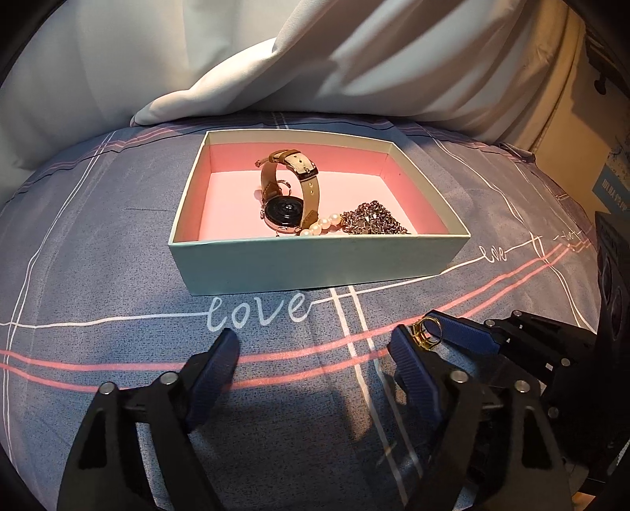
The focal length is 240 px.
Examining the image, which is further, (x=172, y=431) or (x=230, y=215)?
(x=230, y=215)

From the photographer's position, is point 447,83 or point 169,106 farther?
point 447,83

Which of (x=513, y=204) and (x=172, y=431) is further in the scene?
(x=513, y=204)

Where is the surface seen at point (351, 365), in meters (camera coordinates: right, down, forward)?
(0.021, 0.059, 0.131)

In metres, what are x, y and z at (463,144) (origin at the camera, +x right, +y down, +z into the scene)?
(0.331, -0.269, 0.416)

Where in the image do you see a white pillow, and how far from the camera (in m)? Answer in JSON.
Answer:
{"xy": [276, 79], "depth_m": 0.251}

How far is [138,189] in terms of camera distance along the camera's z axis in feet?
0.63

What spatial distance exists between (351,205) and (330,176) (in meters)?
0.05

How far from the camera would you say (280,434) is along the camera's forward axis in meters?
0.10

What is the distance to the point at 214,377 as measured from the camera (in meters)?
0.08

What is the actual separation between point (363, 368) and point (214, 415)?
8.7 cm

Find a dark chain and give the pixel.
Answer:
(372, 220)

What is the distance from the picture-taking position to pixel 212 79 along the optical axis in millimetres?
209

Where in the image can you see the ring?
[425,334]

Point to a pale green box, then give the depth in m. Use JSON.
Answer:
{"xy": [315, 260], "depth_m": 0.134}

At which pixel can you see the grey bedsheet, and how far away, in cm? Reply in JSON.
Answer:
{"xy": [118, 256], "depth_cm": 14.0}

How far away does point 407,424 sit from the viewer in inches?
4.27

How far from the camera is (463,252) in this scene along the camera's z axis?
0.20 metres

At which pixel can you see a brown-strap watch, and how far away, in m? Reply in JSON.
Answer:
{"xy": [284, 212], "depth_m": 0.188}

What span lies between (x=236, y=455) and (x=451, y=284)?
0.634ft

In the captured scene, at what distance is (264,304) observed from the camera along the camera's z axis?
0.14 meters

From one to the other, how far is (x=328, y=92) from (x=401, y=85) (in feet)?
0.38

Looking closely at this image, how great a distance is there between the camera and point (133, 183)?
197 millimetres
